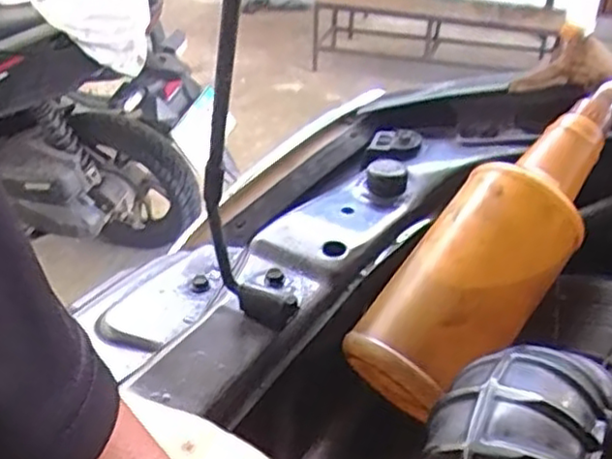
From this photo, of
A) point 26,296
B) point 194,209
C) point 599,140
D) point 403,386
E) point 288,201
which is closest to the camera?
point 26,296

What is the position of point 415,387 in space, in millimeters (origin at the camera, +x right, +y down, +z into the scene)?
(63, 90, 402)

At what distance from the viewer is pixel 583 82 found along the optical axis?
53.1 centimetres

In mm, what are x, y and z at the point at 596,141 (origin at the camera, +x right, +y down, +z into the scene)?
(207, -62, 494)

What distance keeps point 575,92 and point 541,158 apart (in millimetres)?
77

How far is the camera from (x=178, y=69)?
1799mm

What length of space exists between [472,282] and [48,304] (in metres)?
0.273

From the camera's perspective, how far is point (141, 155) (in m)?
1.998

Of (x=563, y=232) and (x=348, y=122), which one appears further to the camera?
(x=348, y=122)

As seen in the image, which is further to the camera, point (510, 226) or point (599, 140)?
point (599, 140)

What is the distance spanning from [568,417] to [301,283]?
177 millimetres

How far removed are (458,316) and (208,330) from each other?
0.149 metres

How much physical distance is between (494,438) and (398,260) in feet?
0.644

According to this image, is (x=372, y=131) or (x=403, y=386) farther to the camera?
(x=372, y=131)

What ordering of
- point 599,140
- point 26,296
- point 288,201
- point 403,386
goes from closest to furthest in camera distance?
point 26,296
point 403,386
point 599,140
point 288,201

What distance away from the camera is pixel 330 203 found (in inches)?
20.45

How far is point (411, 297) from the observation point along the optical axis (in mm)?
423

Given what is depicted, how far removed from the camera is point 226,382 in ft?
1.316

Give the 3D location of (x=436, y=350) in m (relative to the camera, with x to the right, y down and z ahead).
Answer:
(0.080, 0.074, 0.430)

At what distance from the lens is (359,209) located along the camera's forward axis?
19.84 inches

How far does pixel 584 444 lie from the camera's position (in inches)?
12.97

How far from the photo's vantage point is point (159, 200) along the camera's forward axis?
2105 mm

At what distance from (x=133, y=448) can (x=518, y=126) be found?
0.425 m
